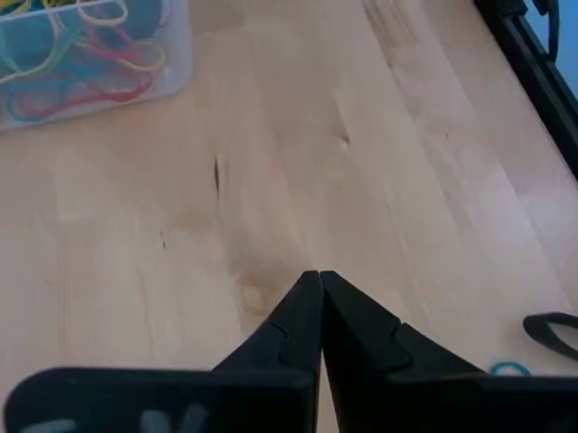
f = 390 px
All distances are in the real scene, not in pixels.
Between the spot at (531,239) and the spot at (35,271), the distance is 29.0 cm.
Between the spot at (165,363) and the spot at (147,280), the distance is 4.6 cm.
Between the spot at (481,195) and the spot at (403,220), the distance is 5.5 cm.
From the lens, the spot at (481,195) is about 25.0 cm away.
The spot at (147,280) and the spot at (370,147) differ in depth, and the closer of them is the spot at (147,280).
